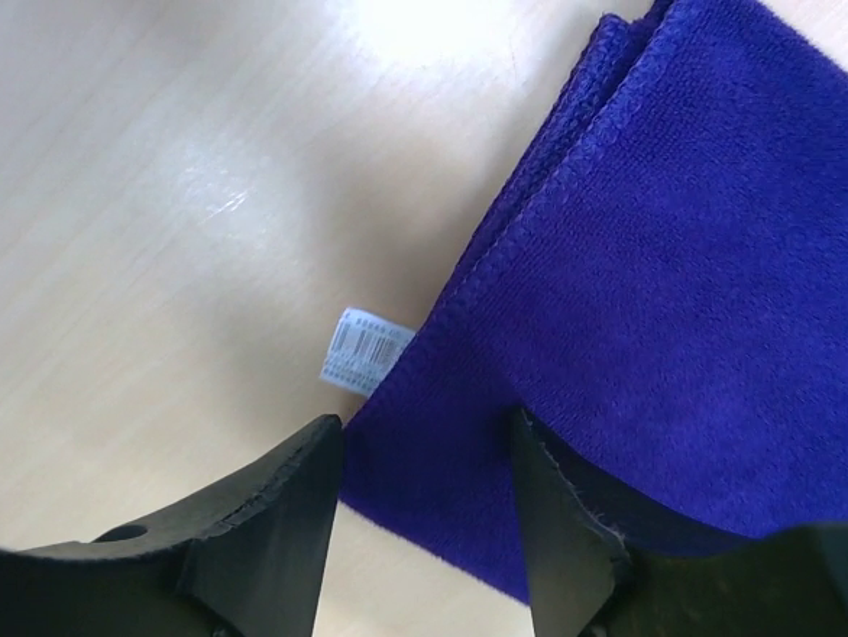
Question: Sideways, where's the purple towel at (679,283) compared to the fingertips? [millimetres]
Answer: right: 62 millimetres

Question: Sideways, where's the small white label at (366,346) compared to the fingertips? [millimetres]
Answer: left: 16 millimetres

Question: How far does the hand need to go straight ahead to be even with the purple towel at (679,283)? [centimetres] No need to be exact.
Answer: ~2 centimetres

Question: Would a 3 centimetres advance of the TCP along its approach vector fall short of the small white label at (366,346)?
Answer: no

